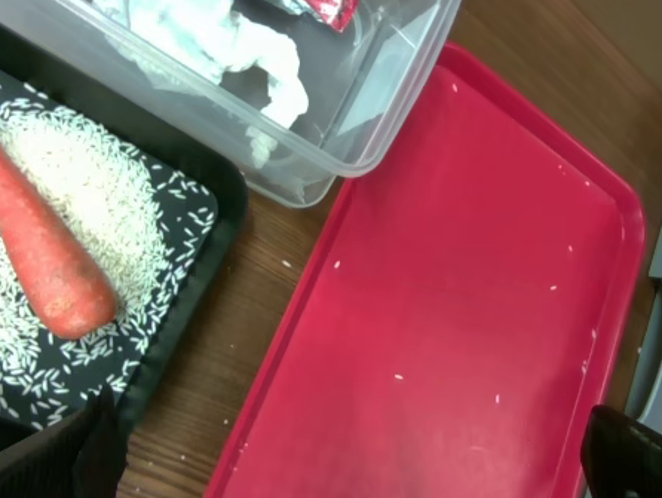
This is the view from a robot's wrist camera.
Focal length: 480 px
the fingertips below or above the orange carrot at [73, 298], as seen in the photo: Below.
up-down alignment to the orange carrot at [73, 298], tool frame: Down by 5.1 centimetres.
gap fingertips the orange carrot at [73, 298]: 20.1 centimetres.
